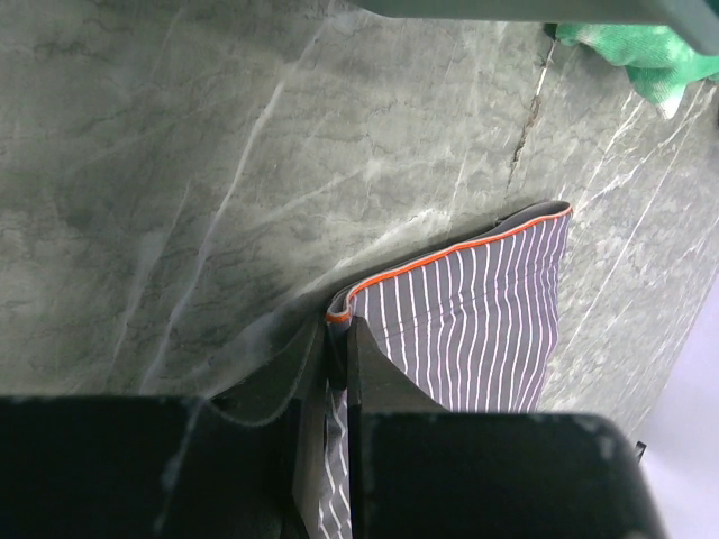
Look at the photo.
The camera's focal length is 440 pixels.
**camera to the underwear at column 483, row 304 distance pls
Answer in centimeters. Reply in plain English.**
The distance between the lens and the underwear at column 483, row 304 is 21.0 centimeters.

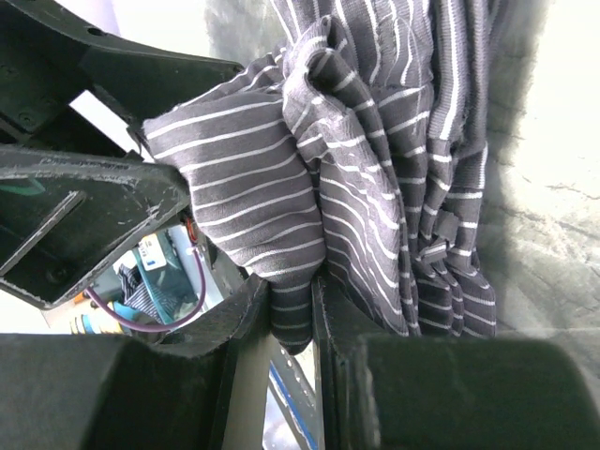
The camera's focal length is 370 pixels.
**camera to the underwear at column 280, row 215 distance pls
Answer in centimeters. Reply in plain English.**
The distance between the lens and the underwear at column 280, row 215 is 11.6 centimeters.

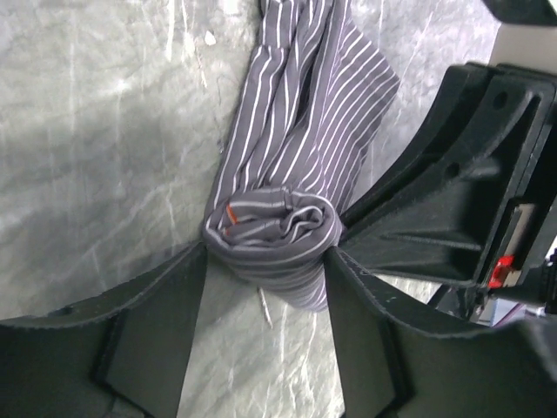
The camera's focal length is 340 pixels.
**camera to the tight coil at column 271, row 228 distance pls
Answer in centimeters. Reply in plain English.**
The distance between the lens and the tight coil at column 271, row 228 is 15.0 centimeters.

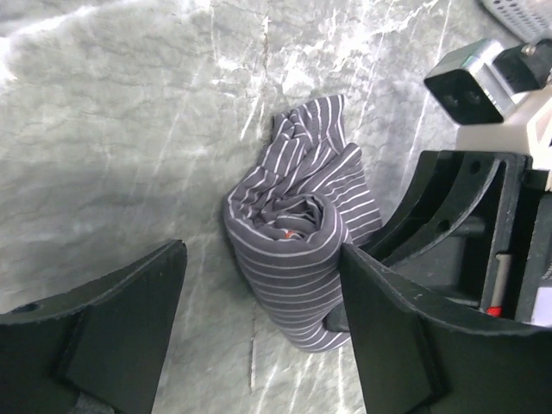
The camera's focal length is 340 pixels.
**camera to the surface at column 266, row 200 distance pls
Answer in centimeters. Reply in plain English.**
The distance between the lens and the surface at column 266, row 200 is 18.6 centimeters.

